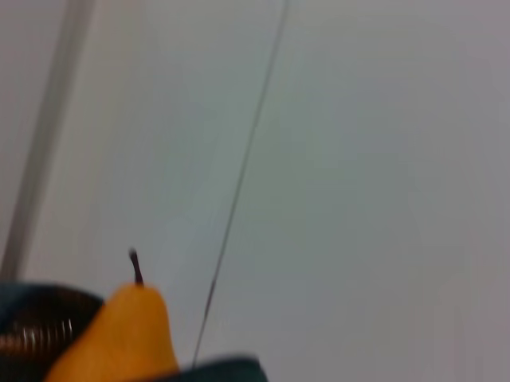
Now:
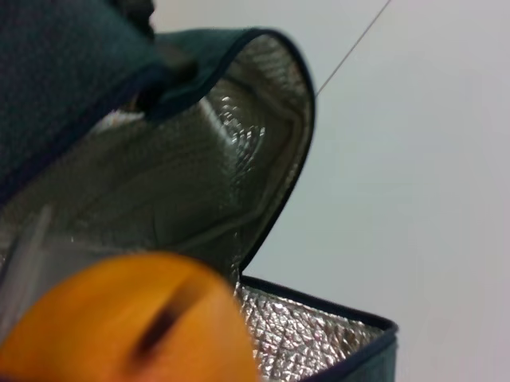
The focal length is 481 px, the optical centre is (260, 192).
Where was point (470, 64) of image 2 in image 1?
[384, 29]
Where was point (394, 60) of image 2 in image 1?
[313, 55]
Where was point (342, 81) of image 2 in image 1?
[275, 97]
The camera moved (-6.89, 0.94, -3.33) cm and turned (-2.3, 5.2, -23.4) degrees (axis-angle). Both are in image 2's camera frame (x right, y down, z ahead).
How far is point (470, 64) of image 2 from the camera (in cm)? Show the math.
Same point in image 1: (384, 29)
Lens distortion: small
Without the rotation = (384, 29) rotated by (2.3, -5.2, 23.4) degrees = (398, 66)
Parallax in x = 398 - 470 = -72 px
Pixels from centre = 398 - 260 = 138 px
Depth = (focal length * move right - pixels from centre * move ahead) / parallax = (481 * (-6.89) - 138 * (-3.33)) / (-72) = (-3314.09 - (-459.54)) / (-72) = -2854.55 / (-72) = 39.6 cm
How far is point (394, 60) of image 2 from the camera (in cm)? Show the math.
Same point in image 1: (313, 55)
Lens distortion: small
Without the rotation = (313, 55) rotated by (2.3, -5.2, 23.4) degrees = (325, 60)
Parallax in x = 325 - 394 = -69 px
Pixels from centre = 325 - 260 = 65 px
Depth = (focal length * move right - pixels from centre * move ahead) / parallax = (481 * (-6.89) - 65 * (-3.33)) / (-69) = (-3314.09 - (-216.45)) / (-69) = -3097.64 / (-69) = 44.9 cm
